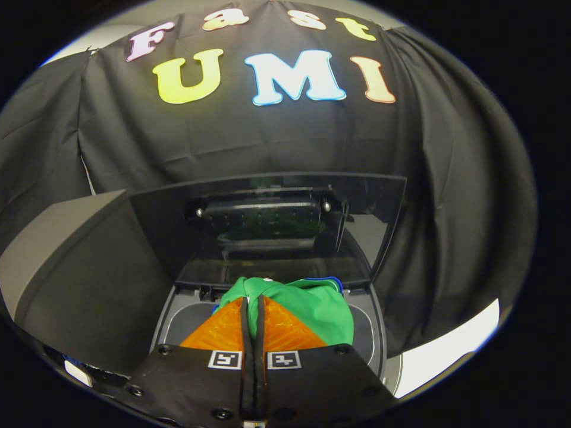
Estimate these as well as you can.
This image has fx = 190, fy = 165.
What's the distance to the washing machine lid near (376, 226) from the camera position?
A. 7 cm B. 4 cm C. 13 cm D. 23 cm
D
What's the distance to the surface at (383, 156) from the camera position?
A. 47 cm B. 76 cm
B
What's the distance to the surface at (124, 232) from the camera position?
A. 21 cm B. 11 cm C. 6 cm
A
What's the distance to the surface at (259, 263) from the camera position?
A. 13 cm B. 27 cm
B
